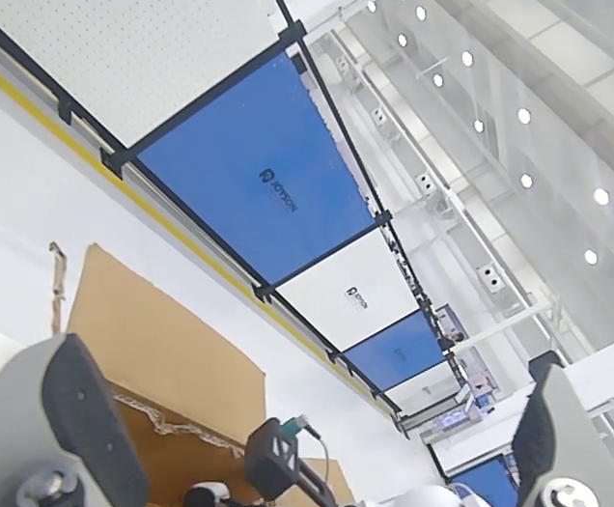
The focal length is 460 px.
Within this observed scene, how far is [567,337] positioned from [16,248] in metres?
6.549

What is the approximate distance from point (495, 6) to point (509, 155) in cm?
192.6

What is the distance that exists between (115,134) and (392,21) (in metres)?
6.604

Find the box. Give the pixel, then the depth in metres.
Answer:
[150,360], 0.435 metres

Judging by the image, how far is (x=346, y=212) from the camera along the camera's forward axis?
3220 mm

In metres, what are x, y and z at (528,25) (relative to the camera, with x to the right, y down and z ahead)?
(2.622, -2.688, 5.915)

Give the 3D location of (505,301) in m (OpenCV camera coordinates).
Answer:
(2.846, 0.676, 6.558)

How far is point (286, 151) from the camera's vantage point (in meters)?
2.750

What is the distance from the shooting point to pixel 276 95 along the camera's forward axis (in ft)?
8.273

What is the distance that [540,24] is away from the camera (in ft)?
19.270

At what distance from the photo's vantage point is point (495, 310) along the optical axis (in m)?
6.531

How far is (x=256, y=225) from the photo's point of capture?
303.4 centimetres

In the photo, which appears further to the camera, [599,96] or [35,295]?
[599,96]

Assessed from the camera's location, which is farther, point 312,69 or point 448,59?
point 448,59

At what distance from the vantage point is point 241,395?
0.564 m

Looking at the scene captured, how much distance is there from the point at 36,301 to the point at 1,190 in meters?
0.434

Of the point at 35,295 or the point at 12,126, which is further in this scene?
the point at 12,126

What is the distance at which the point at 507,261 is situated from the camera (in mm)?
6831
